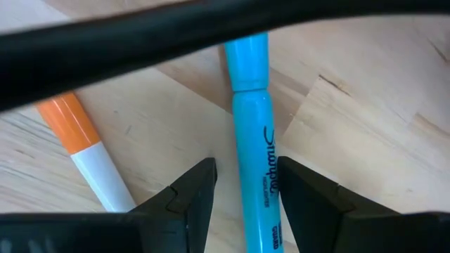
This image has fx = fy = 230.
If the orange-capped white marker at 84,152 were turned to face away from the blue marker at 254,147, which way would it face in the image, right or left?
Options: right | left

left

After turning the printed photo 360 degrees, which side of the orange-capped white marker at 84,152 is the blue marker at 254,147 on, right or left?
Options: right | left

right

